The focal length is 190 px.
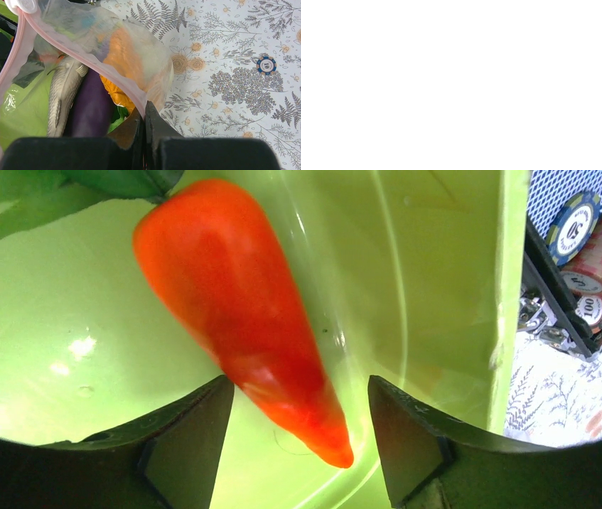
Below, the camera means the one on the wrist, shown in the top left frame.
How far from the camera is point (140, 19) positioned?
1.419 feet

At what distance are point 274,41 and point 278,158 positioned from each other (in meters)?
0.246

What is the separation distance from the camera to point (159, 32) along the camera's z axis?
42.7cm

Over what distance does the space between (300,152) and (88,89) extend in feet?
1.462

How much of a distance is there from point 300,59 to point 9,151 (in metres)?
0.507

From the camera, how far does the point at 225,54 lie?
0.413 m

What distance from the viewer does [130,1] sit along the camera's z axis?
0.437m

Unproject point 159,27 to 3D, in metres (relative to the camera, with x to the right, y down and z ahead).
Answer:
(0.021, -0.133, 0.428)

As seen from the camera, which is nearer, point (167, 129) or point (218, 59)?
point (167, 129)

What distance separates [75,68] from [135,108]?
0.082 metres

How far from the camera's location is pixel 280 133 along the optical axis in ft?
1.291

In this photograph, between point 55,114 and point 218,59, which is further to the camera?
point 218,59

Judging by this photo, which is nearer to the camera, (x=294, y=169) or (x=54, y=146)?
(x=54, y=146)

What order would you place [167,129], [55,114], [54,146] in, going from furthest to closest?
[55,114]
[167,129]
[54,146]

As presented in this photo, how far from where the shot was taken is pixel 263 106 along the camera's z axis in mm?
400

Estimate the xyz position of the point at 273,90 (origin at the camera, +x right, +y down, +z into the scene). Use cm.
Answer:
(26.1, 1.2, 40.0)

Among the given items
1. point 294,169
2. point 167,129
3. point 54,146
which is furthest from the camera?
point 294,169

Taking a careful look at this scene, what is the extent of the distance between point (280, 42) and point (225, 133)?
0.754 feet

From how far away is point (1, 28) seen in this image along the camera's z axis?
1.048ft

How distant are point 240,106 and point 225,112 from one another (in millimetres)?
35

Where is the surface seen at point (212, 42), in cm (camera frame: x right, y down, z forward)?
(13.6, -9.4, 41.7)

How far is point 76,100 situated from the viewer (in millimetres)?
173

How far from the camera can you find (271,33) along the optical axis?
40.8 centimetres
